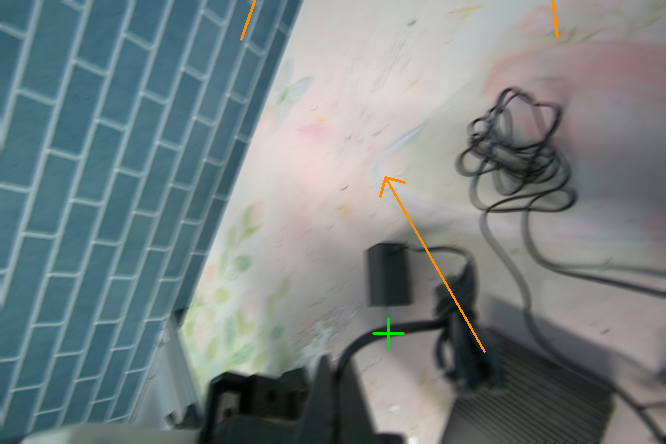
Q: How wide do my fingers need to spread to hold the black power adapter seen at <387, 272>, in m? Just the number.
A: 0.037
